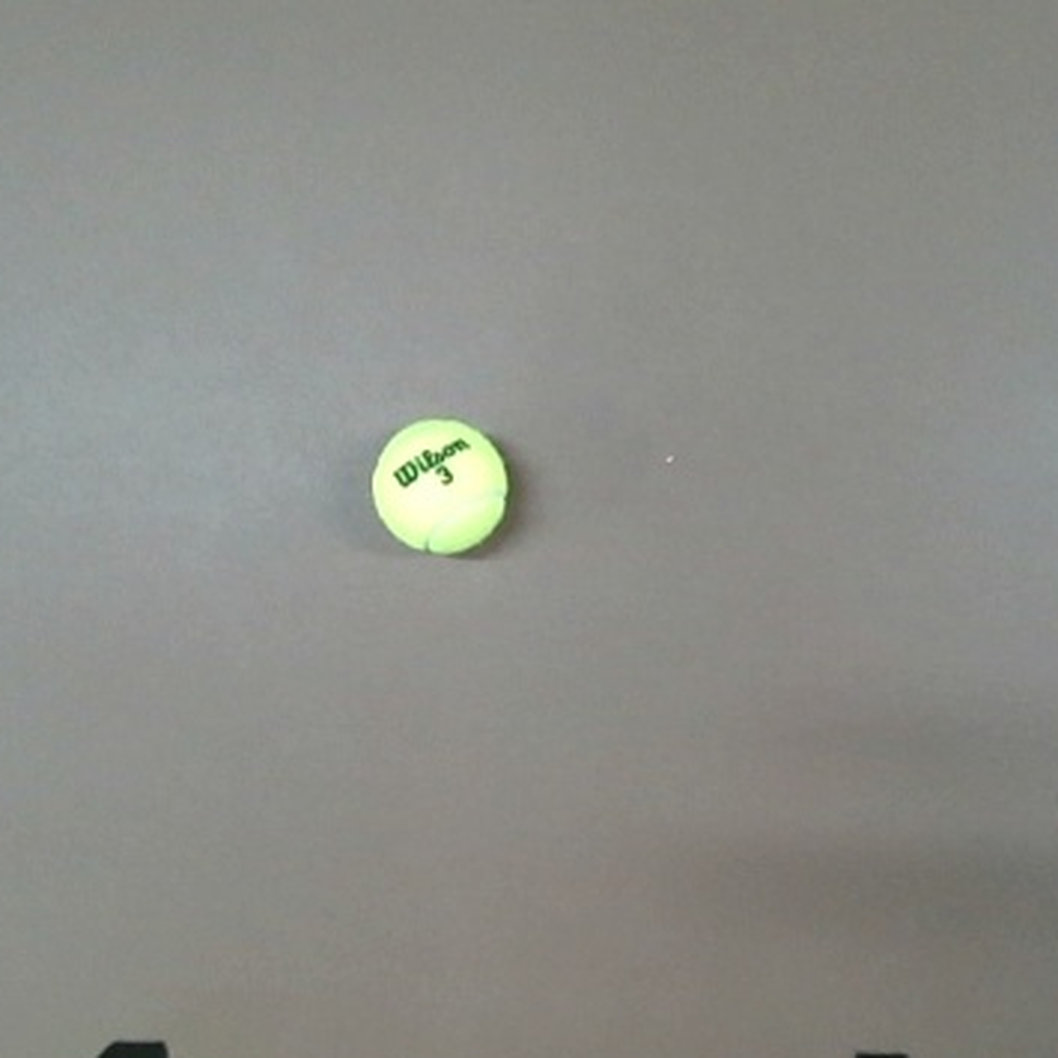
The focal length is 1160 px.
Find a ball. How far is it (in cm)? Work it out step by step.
Position in the image: (439, 487)
Edges: (371, 487), (511, 487)
Size in pixels = 511 − 371 = 140 px
True size ≈ 7.1 cm
Depth = focal length × true size / size in pixels = 1160 × 7.1 / 140 = 58.8 cm
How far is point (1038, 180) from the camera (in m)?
0.615
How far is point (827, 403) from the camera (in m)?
0.629
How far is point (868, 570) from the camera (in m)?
0.640
